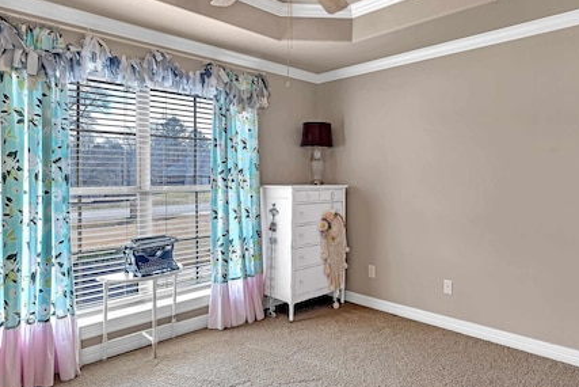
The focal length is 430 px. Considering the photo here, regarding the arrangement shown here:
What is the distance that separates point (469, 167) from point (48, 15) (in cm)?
316

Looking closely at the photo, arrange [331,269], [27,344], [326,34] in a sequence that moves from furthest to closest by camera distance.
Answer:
[331,269]
[326,34]
[27,344]

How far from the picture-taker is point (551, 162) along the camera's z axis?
2836 millimetres

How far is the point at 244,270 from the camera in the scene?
12.5 feet

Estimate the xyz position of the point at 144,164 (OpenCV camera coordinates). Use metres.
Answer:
(-1.11, -0.23, 3.46)

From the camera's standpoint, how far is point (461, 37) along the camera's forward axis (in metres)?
3.21

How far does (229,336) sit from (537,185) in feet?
8.64

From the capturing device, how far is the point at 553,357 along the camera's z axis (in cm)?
285

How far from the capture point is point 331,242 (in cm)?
402

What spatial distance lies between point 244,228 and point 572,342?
2650mm

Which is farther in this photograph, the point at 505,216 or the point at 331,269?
the point at 331,269

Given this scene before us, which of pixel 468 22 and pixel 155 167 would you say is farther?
pixel 155 167

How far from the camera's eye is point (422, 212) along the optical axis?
3680mm

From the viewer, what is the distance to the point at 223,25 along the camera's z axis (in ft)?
10.2

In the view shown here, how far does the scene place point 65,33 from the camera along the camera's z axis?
297cm

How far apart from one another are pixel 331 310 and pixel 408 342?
97 cm

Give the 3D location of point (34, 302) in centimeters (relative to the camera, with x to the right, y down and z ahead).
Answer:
(-153, 65, 283)

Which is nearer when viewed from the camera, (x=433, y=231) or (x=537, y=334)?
(x=537, y=334)

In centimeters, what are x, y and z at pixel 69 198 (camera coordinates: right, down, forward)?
(-144, 3, 303)

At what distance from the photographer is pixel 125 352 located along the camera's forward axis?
3.31 meters

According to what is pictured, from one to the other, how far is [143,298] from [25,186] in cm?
121

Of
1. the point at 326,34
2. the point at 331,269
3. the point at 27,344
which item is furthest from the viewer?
the point at 331,269

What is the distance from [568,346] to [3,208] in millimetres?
3706
